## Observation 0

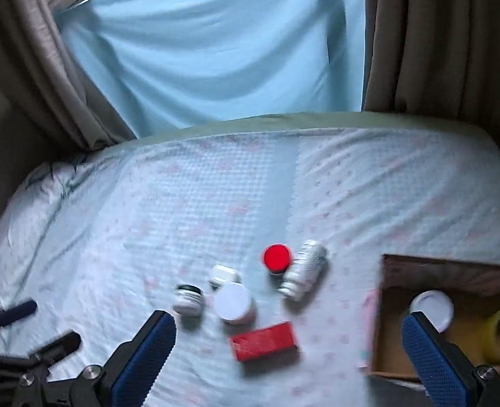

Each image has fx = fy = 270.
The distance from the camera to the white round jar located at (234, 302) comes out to 0.43 m.
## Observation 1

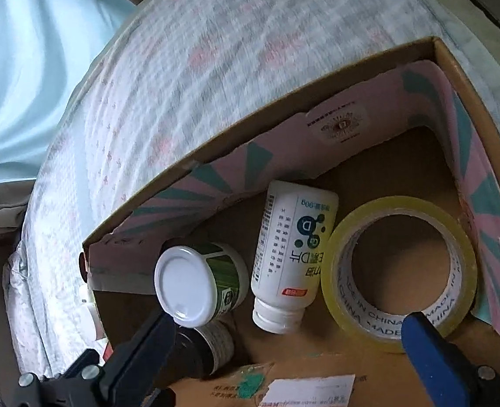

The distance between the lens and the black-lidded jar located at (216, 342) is 0.22 m.
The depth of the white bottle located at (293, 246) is 0.16 m.
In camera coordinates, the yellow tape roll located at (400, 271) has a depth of 0.16 m.
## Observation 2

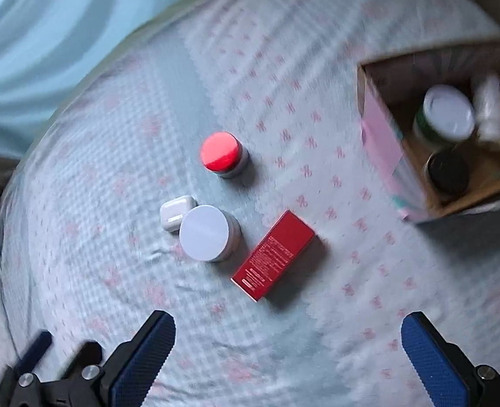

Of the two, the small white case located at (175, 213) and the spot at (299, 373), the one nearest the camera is the spot at (299, 373).
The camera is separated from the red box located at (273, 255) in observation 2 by 0.29 m.
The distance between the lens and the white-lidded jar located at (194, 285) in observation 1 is 0.20 m.
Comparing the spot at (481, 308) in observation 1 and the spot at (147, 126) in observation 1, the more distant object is the spot at (147, 126) in observation 1.
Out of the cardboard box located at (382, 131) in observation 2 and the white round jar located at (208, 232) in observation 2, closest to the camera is the cardboard box.
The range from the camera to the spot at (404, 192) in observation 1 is 0.16 m.
